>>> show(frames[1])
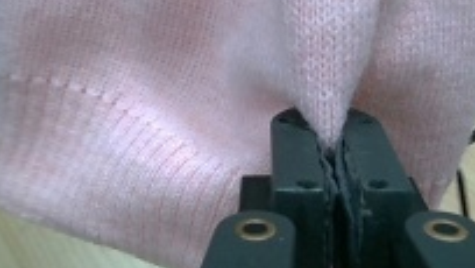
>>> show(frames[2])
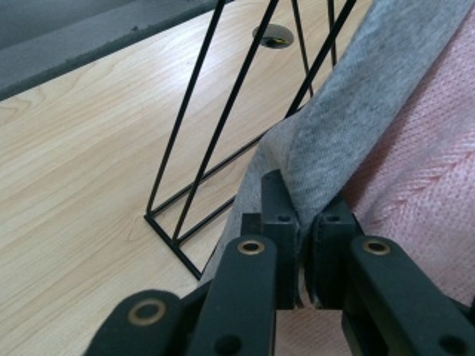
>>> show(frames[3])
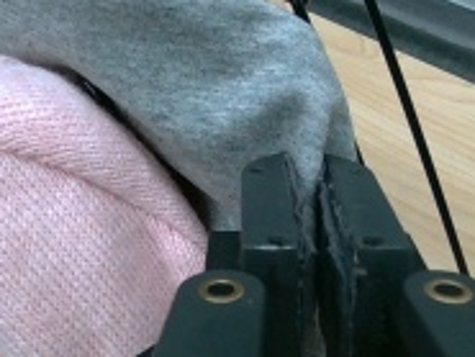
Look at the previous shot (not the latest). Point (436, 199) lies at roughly 0.079 m from the camera.
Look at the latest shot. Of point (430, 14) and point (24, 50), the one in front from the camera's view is point (24, 50).
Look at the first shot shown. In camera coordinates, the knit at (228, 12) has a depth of 0.122 m.
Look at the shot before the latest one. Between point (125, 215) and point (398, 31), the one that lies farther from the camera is point (125, 215).
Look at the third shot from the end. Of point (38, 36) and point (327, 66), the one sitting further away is point (38, 36).
